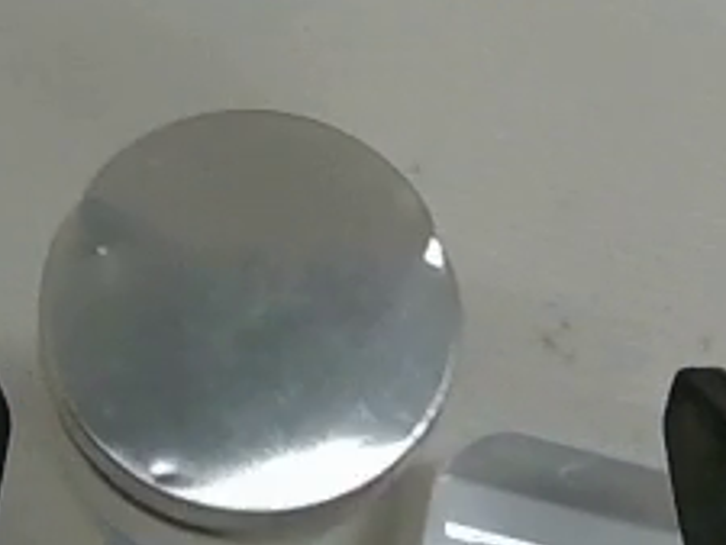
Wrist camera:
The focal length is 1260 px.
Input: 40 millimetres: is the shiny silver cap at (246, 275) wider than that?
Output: Yes.
